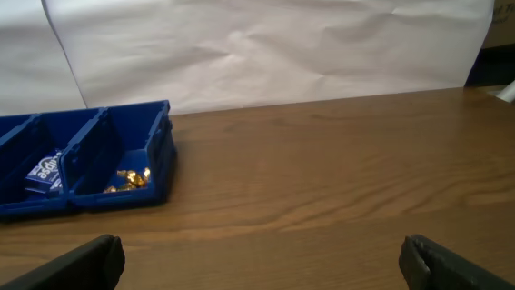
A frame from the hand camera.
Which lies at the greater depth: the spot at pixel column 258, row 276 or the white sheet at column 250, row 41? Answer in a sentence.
Comparing how far the spot at pixel column 258, row 276 and the white sheet at column 250, row 41 are from the camera, the farther is the white sheet at column 250, row 41.
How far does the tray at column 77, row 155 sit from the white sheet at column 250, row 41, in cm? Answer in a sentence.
Measured in 3D, the distance from the white sheet at column 250, row 41 to the tray at column 77, row 155 is 33.1 centimeters.
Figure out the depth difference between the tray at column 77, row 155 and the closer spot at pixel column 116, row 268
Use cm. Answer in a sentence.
Taking the spot at pixel column 116, row 268 as the reference, the tray at column 77, row 155 is farther away by 27.1 centimeters.
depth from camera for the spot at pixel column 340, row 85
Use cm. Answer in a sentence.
From the lens, the spot at pixel column 340, row 85 is about 59.5 centimeters away.
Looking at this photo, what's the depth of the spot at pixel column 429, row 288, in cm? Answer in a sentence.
From where the picture was taken, the spot at pixel column 429, row 288 is about 7.6 centimeters away.
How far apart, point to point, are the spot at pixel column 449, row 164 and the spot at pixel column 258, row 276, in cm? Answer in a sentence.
distance from the spot at pixel column 449, row 164 to the spot at pixel column 258, row 276 is roughly 31.3 centimeters
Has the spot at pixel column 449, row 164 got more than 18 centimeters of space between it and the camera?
yep
